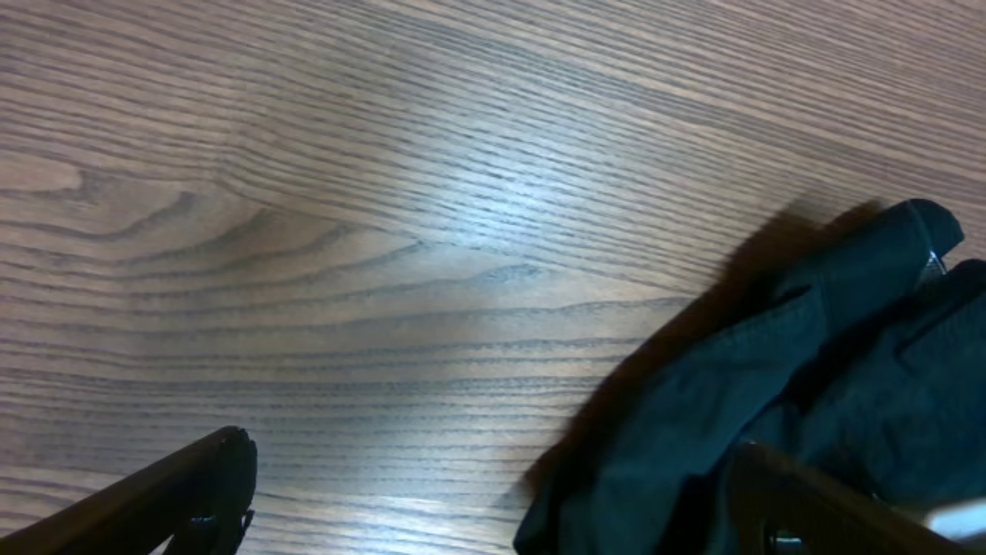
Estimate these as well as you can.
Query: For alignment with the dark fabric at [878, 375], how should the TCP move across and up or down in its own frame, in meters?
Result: Move 0.172 m to the right and 0.064 m down.
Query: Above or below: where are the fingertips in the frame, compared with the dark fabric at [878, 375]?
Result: The fingertips appear below the dark fabric at [878, 375] in the frame.
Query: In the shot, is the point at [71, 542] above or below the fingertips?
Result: In the shot, the point at [71, 542] is below the fingertips.
